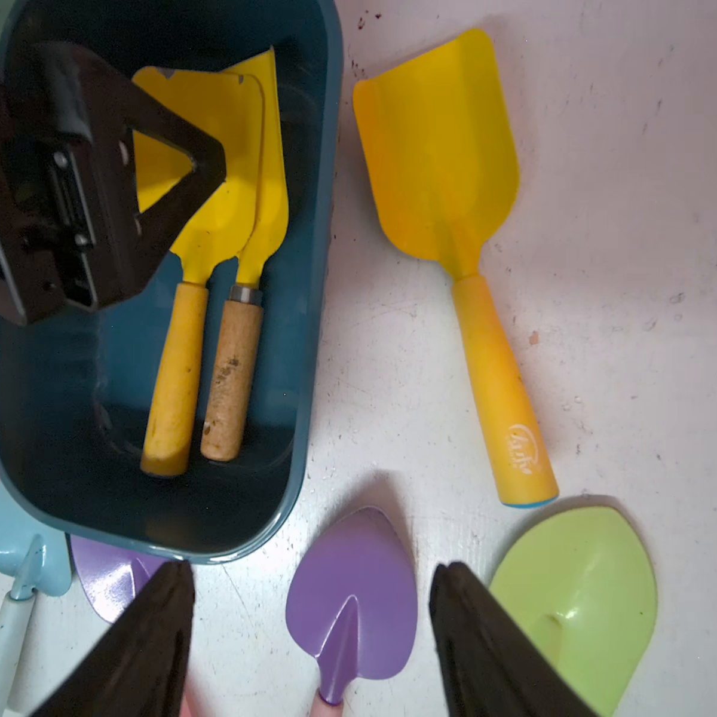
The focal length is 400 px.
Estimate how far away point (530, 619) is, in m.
0.209
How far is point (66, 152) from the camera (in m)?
0.126
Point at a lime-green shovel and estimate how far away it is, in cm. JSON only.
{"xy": [573, 584], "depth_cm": 20.5}
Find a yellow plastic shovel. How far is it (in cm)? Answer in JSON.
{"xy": [434, 128], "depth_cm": 20.2}
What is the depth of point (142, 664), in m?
0.073
